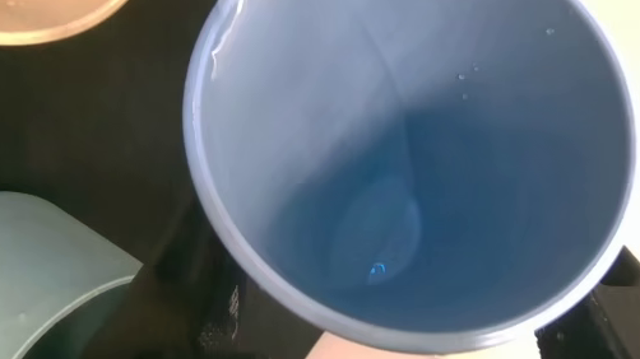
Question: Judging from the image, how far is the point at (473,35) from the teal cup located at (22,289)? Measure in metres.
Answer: 0.16 metres

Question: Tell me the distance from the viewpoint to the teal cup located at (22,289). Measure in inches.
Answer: 6 inches

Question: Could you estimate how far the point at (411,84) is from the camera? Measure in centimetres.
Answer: 12 centimetres

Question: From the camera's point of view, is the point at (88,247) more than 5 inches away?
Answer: Yes

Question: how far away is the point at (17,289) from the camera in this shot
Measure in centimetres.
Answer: 15 centimetres

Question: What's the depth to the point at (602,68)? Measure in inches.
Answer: 3 inches

